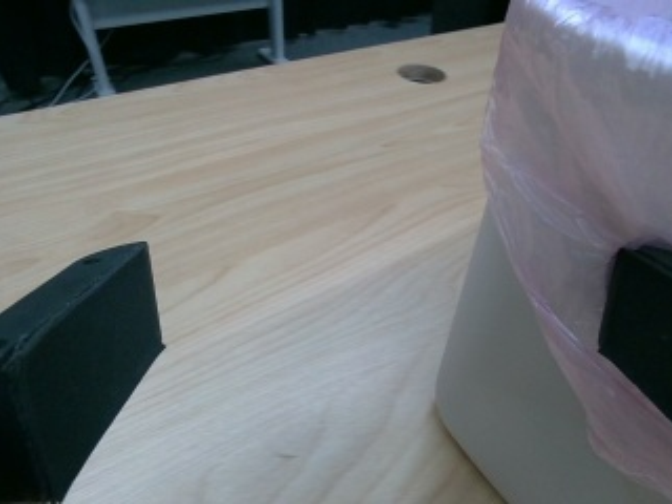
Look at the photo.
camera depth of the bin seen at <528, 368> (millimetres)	124
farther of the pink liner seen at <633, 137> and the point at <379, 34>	point at <379, 34>
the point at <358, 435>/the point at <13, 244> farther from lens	point at <13, 244>
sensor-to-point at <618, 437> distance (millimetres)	96
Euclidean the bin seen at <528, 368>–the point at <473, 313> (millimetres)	26
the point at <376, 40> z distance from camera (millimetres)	2388
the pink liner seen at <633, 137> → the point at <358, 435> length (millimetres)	149
